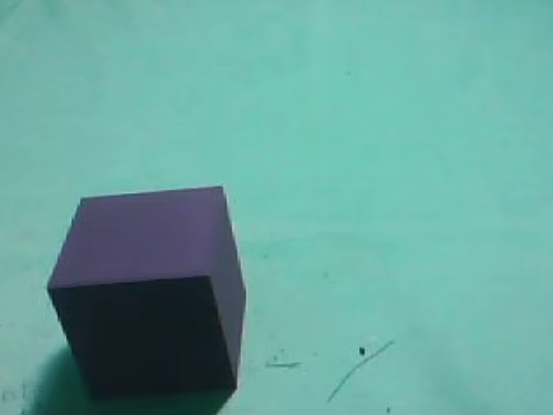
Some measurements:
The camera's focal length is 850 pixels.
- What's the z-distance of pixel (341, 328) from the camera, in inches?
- Around 13.1 inches.
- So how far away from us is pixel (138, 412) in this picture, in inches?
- Around 12.3 inches.
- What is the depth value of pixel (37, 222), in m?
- Around 0.428 meters.
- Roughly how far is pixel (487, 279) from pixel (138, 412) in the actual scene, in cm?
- Around 14.7 centimeters.
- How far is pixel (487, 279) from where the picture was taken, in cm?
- Around 34.4 centimeters.
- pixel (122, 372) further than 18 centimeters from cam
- Yep.
